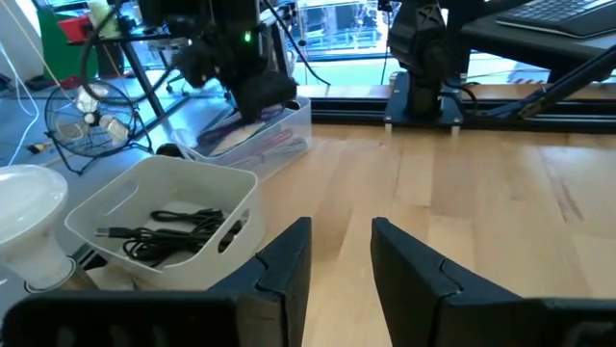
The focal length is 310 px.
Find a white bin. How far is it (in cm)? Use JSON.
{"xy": [167, 183], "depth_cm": 45.2}
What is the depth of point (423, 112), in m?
0.521
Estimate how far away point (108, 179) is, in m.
2.099
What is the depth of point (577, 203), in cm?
36.0
